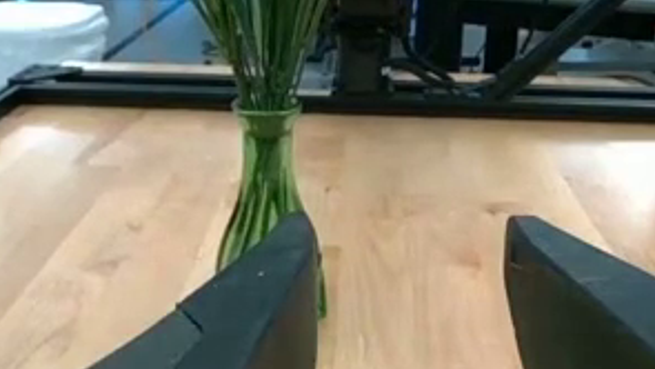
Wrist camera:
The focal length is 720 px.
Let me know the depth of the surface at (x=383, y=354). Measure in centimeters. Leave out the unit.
38.7
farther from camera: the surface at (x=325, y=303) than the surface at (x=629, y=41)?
nope
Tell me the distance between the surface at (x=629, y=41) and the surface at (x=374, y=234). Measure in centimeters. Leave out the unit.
87.5
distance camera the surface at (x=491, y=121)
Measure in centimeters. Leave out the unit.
72.8
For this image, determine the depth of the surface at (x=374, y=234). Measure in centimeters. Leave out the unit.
50.7
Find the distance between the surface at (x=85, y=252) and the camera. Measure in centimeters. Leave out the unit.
47.9
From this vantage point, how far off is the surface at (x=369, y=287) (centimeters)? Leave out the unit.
44.5
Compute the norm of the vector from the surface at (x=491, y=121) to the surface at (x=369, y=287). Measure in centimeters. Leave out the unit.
34.1
